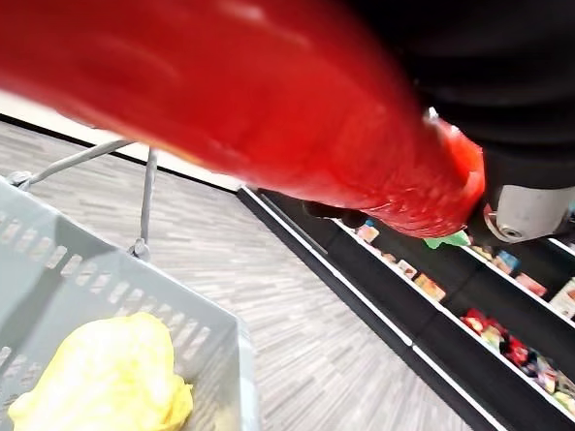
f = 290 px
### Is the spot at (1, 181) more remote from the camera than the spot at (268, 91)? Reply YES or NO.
YES

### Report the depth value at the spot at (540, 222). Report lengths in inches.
4.0 inches

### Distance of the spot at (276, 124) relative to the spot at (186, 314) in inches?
10.6 inches

